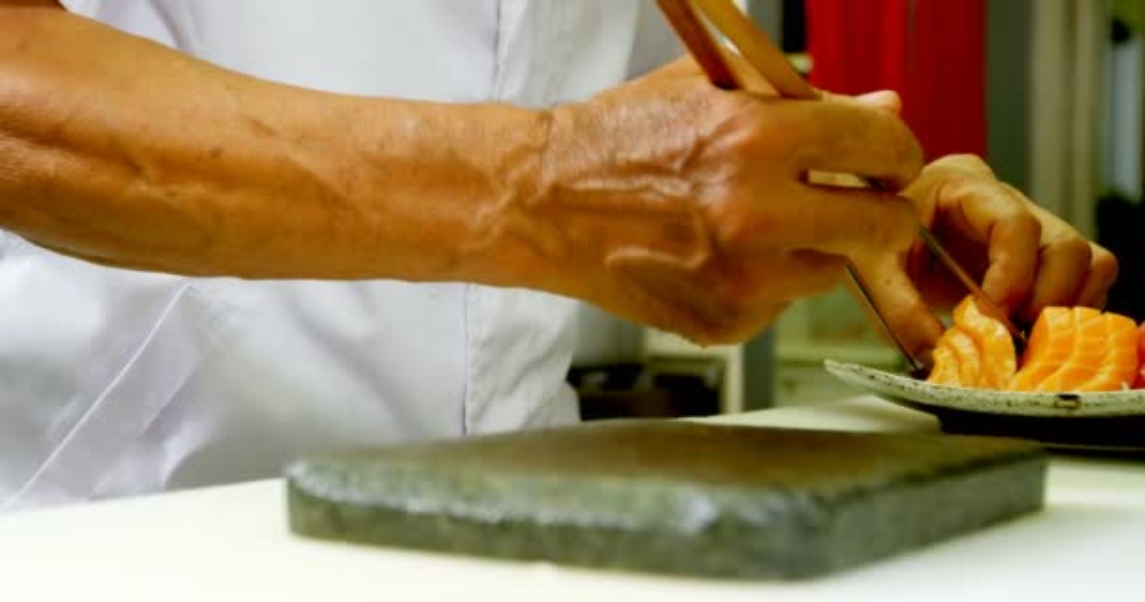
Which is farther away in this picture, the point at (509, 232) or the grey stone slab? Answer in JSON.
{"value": "point at (509, 232)"}

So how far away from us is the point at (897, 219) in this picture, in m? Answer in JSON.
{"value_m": 0.685}

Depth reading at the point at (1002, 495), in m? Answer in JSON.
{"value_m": 0.628}

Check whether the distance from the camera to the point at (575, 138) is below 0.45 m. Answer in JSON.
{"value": false}

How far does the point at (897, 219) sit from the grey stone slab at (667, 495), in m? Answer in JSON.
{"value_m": 0.182}

